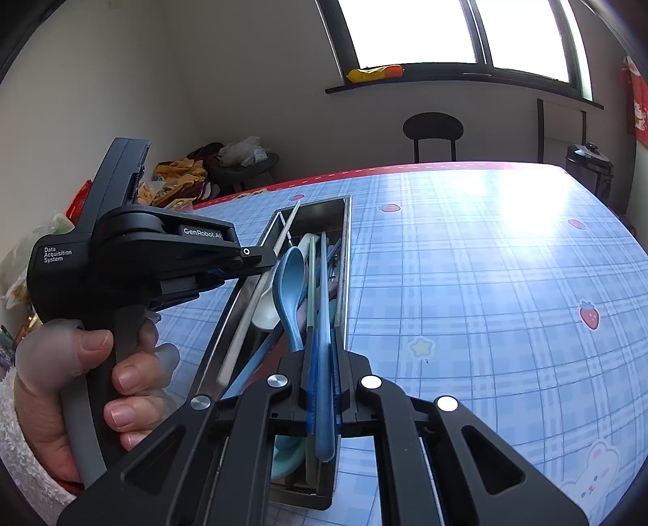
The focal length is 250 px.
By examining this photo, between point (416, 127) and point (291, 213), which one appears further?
point (416, 127)

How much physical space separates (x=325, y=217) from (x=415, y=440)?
268 millimetres

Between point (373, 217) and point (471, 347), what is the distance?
8.16 inches

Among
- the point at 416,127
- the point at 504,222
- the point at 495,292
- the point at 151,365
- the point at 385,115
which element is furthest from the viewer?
the point at 385,115

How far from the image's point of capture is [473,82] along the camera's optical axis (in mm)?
715

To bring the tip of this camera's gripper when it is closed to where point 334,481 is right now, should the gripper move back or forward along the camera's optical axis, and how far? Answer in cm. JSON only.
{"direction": "back", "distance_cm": 5.0}

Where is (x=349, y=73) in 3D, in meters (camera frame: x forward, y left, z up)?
(0.862, -0.123, 0.880)

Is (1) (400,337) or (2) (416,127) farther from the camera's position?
(2) (416,127)

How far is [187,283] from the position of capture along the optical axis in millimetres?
147

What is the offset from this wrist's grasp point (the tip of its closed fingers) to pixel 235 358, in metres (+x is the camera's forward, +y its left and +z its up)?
(0.029, 0.061, -0.026)

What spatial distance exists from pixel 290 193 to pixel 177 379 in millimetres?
377

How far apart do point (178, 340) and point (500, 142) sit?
136.3cm

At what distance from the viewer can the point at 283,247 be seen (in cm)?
28.7

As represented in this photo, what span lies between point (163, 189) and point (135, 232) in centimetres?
100.3

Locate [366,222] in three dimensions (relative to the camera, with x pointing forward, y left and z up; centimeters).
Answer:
(30.4, -5.5, 5.8)

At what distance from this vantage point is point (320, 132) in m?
1.063

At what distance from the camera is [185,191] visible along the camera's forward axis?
0.813 metres

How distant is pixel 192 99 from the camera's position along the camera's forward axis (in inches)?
40.76

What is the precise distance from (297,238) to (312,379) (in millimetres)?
240

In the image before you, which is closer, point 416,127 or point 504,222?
point 504,222

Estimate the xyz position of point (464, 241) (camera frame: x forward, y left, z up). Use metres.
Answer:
(0.229, -0.148, 0.028)

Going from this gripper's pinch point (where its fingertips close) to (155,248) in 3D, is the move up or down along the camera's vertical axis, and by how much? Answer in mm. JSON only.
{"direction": "up", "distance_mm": 46}

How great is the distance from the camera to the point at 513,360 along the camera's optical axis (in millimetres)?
124

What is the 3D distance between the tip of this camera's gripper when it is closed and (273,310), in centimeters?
7.8

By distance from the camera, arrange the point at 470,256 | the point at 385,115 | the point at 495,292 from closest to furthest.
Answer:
the point at 495,292, the point at 470,256, the point at 385,115

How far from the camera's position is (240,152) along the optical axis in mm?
981

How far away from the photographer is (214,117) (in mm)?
1096
